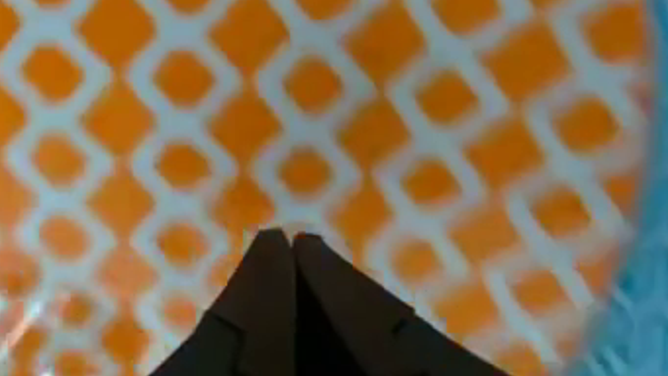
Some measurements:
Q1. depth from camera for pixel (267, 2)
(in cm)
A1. 12.6

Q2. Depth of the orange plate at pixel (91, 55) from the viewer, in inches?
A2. 5.0

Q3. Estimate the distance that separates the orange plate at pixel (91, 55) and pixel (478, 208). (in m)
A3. 0.088

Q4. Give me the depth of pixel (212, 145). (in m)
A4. 0.133

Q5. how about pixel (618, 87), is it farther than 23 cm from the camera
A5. nope

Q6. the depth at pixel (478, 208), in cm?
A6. 13.9

